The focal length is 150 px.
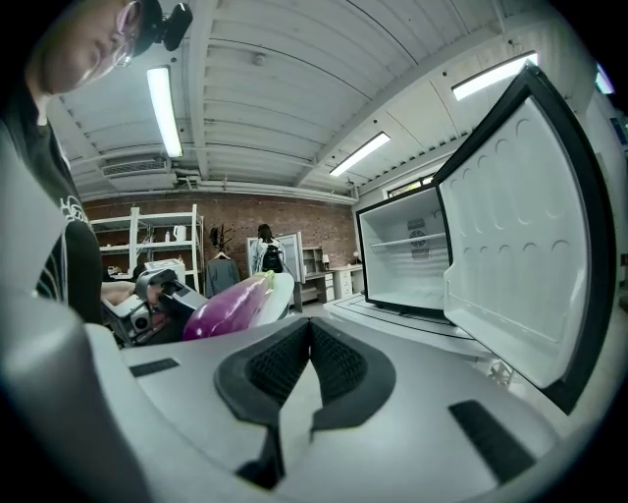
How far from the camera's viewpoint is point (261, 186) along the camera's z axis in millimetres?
2811

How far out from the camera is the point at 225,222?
2.682 m

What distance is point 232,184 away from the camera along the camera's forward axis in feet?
8.217

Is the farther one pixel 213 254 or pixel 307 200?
pixel 307 200

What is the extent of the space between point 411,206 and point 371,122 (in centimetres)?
211.2

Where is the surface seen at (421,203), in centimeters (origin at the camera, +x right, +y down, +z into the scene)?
(46.1, -18.6, 53.4)

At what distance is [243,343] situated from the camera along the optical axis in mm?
67

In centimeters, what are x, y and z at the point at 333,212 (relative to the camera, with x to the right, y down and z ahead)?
(57.2, -98.2, 407.2)

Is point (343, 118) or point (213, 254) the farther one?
point (213, 254)

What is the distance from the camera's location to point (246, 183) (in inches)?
104.17

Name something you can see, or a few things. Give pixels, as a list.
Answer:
- eggplant (230,306)

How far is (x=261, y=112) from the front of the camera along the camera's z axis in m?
1.461

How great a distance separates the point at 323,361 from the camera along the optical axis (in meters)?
0.086

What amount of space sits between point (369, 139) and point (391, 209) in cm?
234.2

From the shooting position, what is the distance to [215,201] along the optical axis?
260.9 centimetres

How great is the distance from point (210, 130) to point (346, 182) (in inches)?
115.43

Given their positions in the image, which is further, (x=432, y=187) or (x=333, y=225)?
(x=333, y=225)

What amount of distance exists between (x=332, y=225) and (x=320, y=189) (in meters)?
1.023
